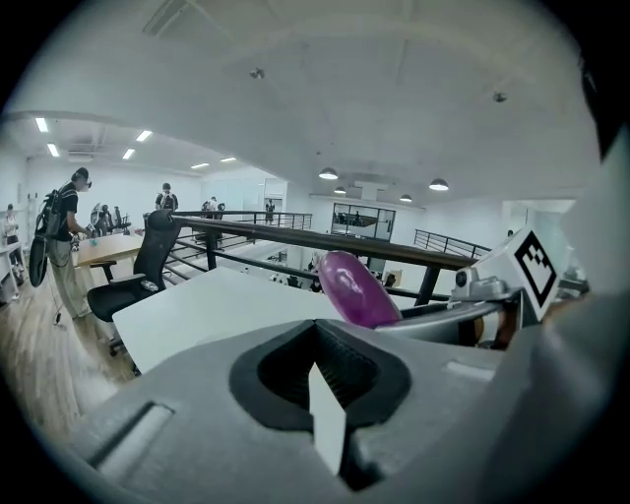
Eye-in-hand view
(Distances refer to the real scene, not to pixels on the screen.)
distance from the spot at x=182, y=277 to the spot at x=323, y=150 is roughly 5165 millimeters
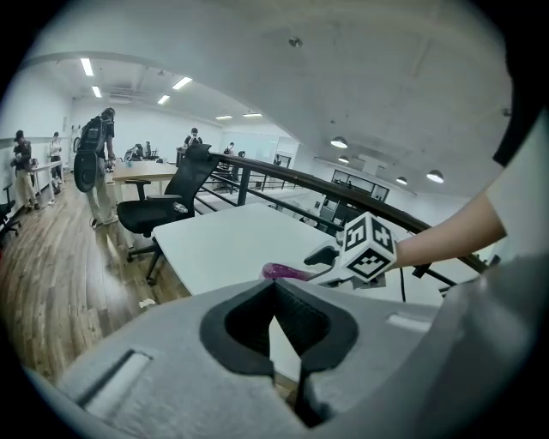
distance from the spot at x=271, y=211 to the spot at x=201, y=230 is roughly 425 millimeters
